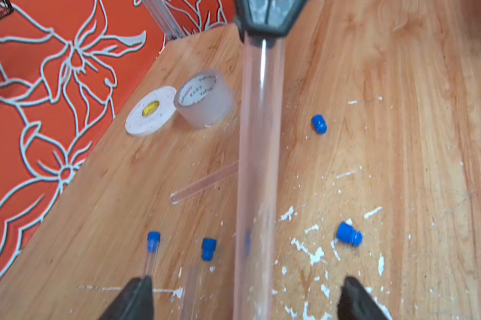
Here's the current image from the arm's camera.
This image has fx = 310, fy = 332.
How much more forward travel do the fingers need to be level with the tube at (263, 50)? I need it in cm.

3.5

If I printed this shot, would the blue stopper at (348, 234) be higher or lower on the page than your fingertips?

higher

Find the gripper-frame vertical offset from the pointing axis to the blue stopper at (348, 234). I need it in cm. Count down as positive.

13.4

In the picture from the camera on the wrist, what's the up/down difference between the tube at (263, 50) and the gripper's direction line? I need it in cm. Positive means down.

-6.1

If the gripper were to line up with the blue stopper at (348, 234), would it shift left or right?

right

